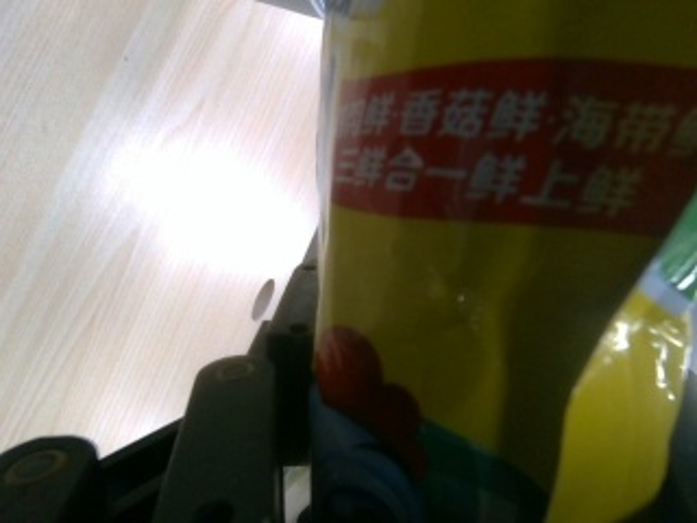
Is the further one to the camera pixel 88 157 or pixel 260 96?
pixel 260 96

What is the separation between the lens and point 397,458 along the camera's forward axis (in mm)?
65

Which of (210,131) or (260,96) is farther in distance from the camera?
(260,96)

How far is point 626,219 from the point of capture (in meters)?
0.054

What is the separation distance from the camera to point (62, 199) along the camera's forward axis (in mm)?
209

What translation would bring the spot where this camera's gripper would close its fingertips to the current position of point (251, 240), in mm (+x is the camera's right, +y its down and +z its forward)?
(-100, -25, 315)

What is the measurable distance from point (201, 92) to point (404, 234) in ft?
0.807

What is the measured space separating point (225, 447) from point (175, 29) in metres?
0.231

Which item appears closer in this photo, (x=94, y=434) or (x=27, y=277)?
(x=27, y=277)

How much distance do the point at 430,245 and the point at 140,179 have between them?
0.751 feet

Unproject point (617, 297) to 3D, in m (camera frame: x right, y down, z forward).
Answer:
(0.032, 0.004, 0.055)

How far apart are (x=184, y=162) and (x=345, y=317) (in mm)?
245

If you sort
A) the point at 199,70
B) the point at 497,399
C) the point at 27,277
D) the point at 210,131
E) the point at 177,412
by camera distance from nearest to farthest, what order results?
the point at 497,399 → the point at 27,277 → the point at 199,70 → the point at 210,131 → the point at 177,412

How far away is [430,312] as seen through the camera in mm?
61

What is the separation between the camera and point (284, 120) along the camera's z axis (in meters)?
0.390

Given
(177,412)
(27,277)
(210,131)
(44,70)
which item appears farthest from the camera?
(177,412)

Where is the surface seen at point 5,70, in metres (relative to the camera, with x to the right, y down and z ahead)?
(-0.116, -0.065, 0.166)

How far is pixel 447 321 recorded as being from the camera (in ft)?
0.198

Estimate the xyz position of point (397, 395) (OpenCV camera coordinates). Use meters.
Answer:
(0.007, 0.018, 0.064)

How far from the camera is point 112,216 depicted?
0.800 ft

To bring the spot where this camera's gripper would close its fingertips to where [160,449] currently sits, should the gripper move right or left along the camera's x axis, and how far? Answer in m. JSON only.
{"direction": "left", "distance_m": 0.043}

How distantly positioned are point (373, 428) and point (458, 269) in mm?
25

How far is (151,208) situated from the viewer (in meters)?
0.271

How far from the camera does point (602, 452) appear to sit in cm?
5.6

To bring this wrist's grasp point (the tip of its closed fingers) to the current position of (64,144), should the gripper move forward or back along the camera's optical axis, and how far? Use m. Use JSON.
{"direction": "forward", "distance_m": 0.088}

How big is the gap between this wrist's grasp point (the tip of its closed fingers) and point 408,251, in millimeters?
50

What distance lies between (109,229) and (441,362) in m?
0.229
